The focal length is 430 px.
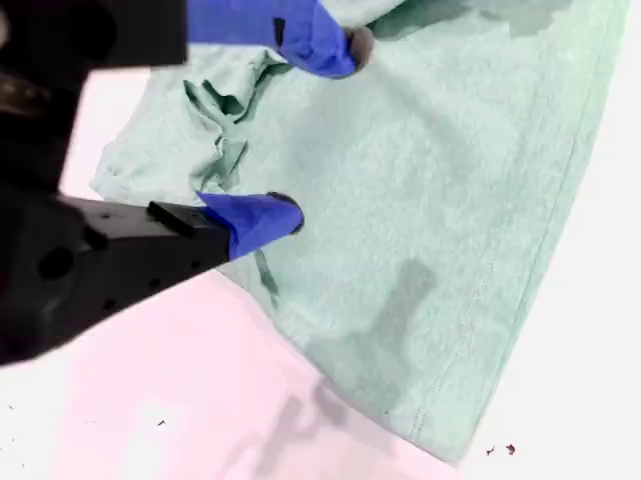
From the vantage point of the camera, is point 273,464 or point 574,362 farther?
point 273,464

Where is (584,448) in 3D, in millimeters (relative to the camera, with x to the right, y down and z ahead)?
(72, 72, 133)

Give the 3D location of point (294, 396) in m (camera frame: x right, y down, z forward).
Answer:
(-0.021, 0.081, 0.194)

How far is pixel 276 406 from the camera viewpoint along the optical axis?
0.198 metres

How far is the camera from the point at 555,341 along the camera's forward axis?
14.2 cm

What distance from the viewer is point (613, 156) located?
0.140 meters

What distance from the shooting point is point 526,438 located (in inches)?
5.52

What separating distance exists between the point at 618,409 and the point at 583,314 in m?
0.031

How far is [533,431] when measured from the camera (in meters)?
0.140

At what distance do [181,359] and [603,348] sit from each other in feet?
0.657

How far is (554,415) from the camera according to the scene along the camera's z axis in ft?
0.454

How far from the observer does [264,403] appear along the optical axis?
0.203m

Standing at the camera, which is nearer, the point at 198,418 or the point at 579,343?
the point at 579,343

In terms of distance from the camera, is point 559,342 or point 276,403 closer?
point 559,342

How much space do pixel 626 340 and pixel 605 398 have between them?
2.0cm

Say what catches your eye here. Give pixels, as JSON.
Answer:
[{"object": "shirt", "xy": [442, 230]}]

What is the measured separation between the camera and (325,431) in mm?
182
